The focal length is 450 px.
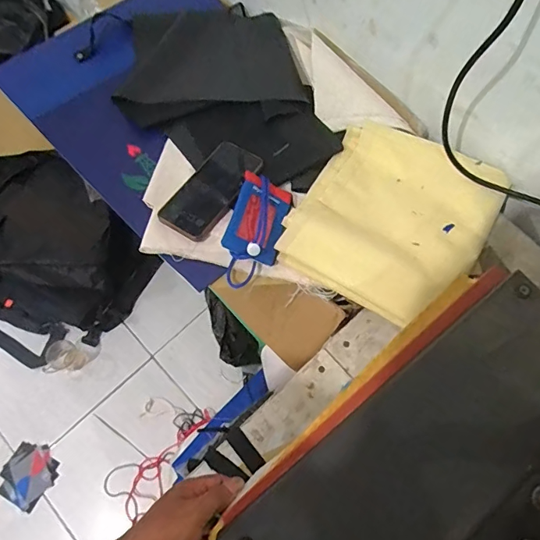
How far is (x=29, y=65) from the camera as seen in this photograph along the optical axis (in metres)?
0.70

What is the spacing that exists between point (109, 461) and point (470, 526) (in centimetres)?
96.0

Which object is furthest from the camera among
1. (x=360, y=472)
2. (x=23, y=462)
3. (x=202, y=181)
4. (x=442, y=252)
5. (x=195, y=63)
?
(x=23, y=462)

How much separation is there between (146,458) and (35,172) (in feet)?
2.69

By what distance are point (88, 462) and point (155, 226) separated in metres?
0.77

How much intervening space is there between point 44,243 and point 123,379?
397 millimetres

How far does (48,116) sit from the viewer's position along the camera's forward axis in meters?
0.71

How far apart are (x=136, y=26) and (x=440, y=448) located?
77.7 cm

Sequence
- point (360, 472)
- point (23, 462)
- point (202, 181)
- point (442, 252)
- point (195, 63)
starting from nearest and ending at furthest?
point (360, 472), point (442, 252), point (202, 181), point (195, 63), point (23, 462)

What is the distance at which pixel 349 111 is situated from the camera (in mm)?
699

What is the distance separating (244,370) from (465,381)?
2.618ft

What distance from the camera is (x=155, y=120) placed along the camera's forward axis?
2.341 ft

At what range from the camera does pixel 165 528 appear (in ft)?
1.29

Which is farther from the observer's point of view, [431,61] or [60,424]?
[60,424]

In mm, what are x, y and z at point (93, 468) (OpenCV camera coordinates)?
(-432, 486, 1100)

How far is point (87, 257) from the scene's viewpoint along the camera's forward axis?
114.5cm

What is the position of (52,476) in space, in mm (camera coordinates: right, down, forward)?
(-527, 501, 1091)

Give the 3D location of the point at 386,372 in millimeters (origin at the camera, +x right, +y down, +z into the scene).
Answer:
(118, 104, 456)

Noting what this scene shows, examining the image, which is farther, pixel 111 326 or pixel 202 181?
pixel 111 326

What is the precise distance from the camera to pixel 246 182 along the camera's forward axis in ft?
2.02

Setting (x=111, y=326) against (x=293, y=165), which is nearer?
(x=293, y=165)

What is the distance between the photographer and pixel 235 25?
80.9cm

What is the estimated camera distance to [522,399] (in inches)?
16.36
